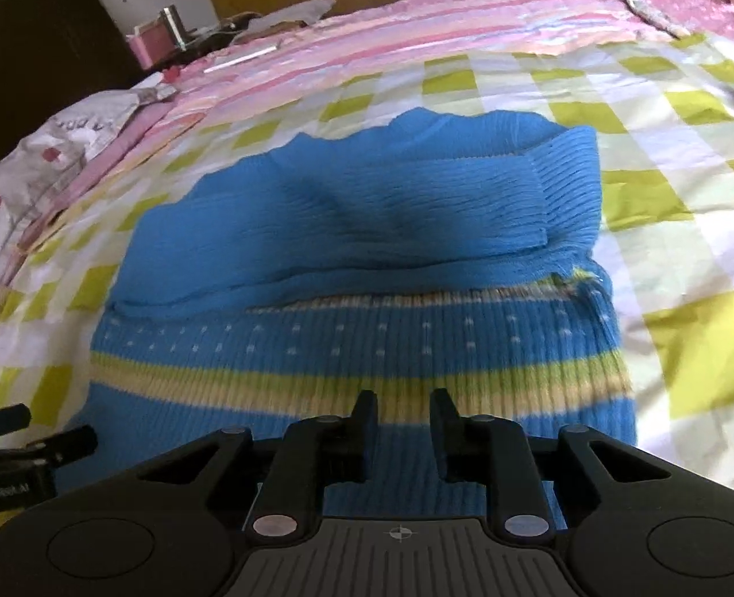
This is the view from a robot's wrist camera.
Measured from the camera, the farther of pixel (729, 139) and pixel (509, 26) is pixel (509, 26).
Given the blue sweater at (362, 256) and pixel (205, 47), the farther one from the lens is pixel (205, 47).
Between pixel (699, 372) and pixel (252, 21), the lens is nearest to pixel (699, 372).
In the comparison between pixel (160, 339) and pixel (95, 60), the closer to the camera is pixel (160, 339).
The actual distance between the blue sweater at (362, 256) and pixel (205, 47) is close to 1.540 m.
